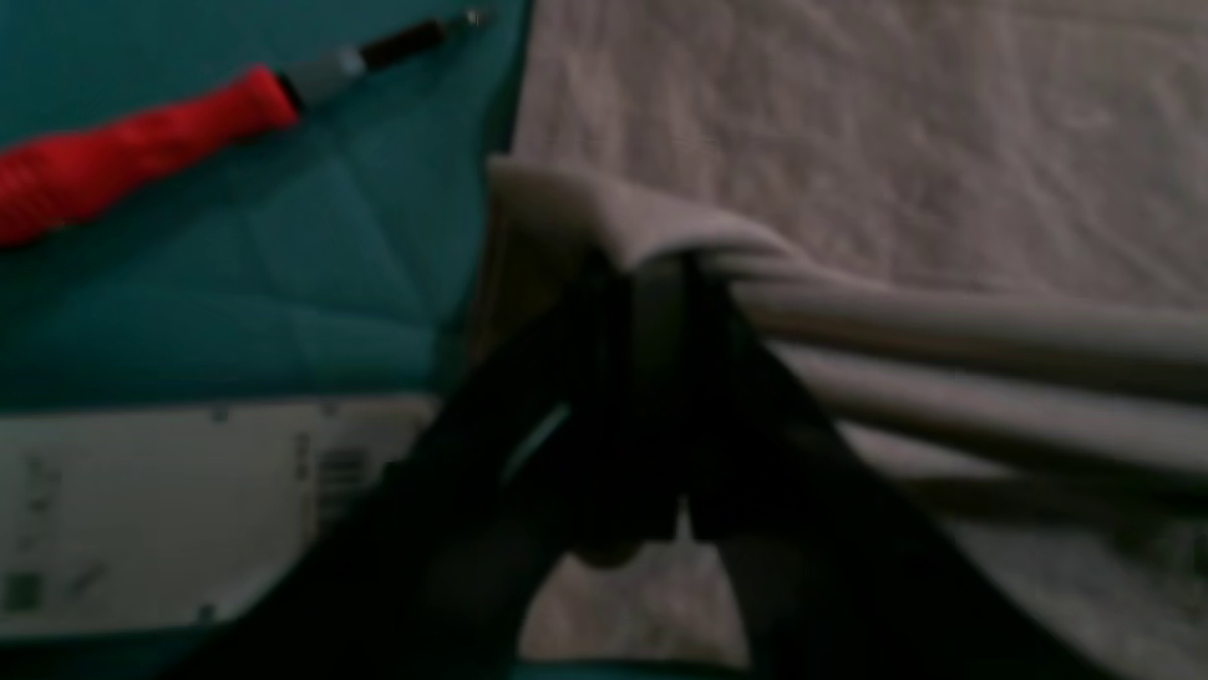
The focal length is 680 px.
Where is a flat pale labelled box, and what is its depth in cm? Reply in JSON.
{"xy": [113, 511], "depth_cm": 14.0}
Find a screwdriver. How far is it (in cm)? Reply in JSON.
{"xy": [126, 157], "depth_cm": 16.2}
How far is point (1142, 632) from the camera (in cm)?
16.6
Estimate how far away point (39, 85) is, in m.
0.174
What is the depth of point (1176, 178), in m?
0.203
